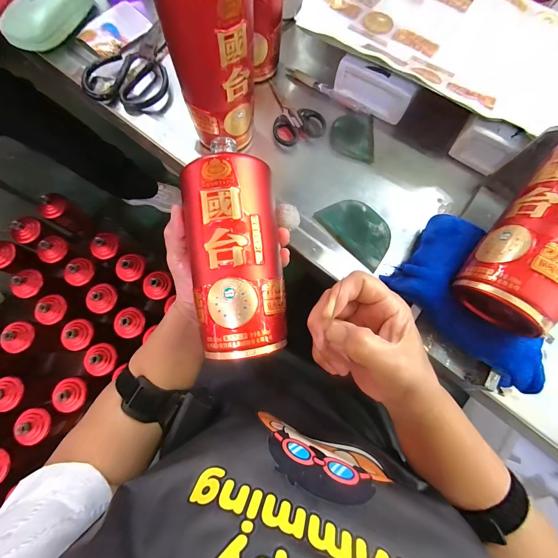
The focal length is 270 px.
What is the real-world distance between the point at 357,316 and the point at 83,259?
775 mm

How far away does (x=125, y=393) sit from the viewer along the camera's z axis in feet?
0.89

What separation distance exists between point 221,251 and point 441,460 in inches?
9.36

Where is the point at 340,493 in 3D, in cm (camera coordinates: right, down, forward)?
(4.1, 14.3, 18.0)

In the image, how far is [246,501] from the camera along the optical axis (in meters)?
0.16

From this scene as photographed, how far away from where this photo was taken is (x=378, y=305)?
0.20m

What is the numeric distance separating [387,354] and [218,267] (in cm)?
13.8

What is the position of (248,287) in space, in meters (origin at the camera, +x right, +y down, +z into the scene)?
(-0.024, 0.007, 0.211)

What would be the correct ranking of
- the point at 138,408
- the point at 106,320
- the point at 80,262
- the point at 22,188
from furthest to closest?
the point at 22,188, the point at 106,320, the point at 80,262, the point at 138,408

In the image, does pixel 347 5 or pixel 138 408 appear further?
pixel 347 5

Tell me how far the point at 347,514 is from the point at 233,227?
0.681 ft

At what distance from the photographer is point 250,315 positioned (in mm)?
211

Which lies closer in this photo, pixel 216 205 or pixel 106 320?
pixel 216 205

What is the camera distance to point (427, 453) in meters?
0.22

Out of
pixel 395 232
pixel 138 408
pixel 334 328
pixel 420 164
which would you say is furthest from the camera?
pixel 420 164

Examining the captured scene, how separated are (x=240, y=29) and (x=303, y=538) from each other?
373 millimetres

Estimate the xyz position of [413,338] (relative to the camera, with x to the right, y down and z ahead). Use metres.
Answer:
(0.098, 0.043, 0.197)

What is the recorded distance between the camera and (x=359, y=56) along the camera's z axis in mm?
345

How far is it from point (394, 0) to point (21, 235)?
3.237ft

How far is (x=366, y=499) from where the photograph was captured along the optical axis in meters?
0.18

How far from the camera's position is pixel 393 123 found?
372 millimetres

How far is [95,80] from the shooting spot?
364 mm

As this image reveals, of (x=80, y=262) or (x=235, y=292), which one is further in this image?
(x=80, y=262)
